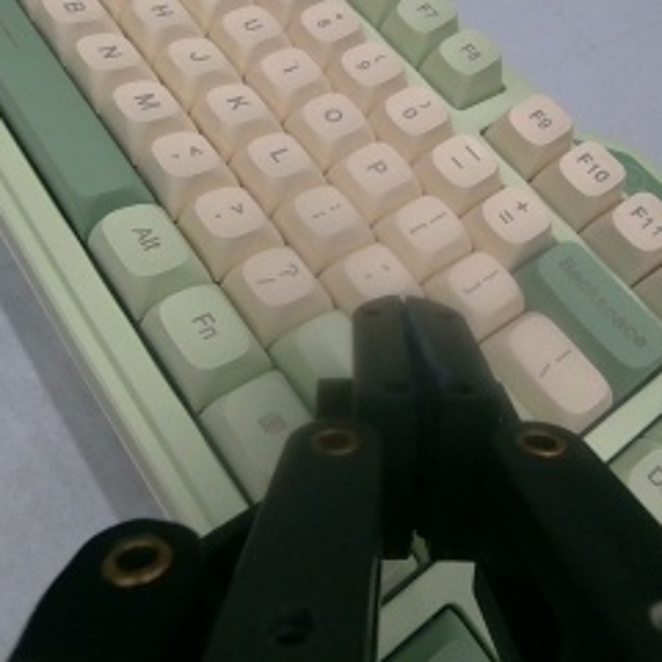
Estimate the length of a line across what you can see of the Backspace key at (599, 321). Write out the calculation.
Actual size ~ 3.6 cm
Endpoints: (540, 254), (650, 378)
Size in pixels = sqrt((650 - 540)**2 + (378 - 254)**2) = 166 px
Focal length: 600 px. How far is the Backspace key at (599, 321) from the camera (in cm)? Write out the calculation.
Depth = focal length * actual size / size in pixels = 600 * 3.6 / 166 = 13.0 cm
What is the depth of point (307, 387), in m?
0.115
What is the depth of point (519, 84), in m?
0.173
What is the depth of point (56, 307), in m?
0.122
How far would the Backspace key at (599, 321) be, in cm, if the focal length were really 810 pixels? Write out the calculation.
Depth = focal length * actual size / size in pixels = 810 * 3.6 / 166 = 17.6 cm
